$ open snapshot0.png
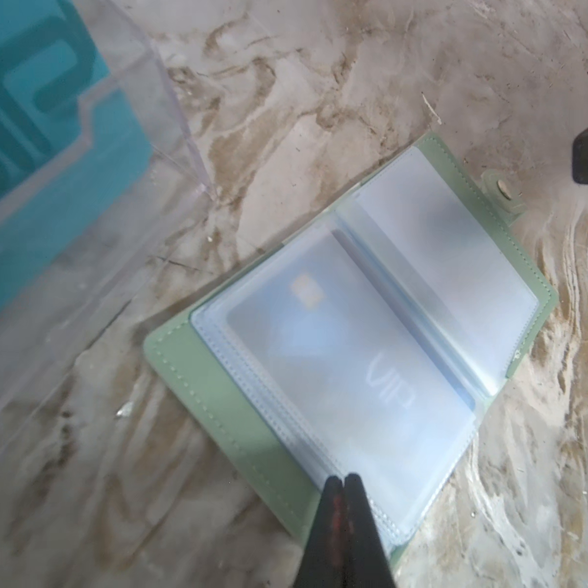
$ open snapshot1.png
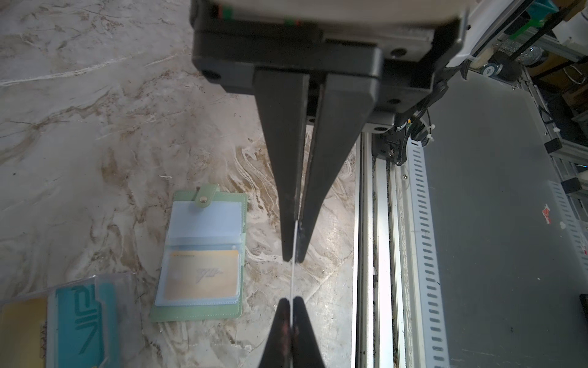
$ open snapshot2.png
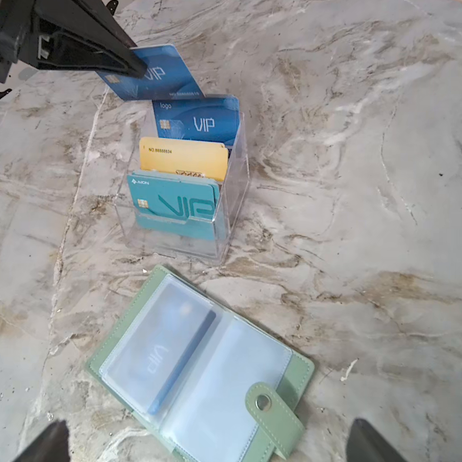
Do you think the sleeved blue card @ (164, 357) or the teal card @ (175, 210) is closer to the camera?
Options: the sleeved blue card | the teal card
the sleeved blue card
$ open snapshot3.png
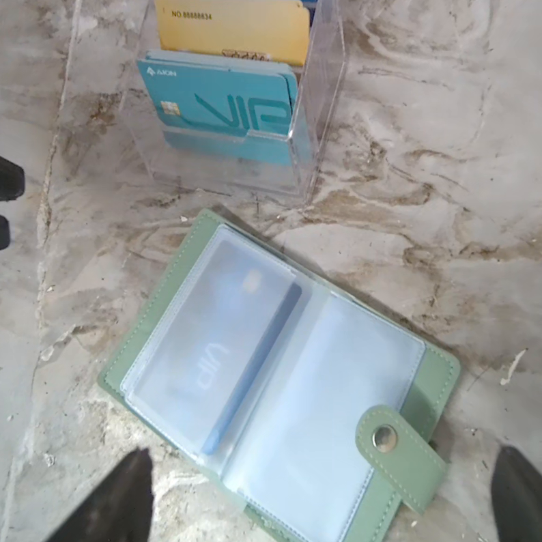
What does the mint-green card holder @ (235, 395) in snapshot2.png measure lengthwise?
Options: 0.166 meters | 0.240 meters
0.166 meters
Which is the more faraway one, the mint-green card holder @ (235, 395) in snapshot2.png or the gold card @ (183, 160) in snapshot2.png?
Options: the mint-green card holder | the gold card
the gold card
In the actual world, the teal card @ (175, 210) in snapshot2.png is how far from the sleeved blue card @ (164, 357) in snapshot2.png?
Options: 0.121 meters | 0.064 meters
0.121 meters
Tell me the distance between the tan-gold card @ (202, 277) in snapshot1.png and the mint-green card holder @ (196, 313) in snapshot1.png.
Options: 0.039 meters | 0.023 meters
0.039 meters
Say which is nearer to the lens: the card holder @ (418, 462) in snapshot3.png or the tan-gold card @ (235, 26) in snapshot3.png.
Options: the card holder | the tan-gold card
the card holder
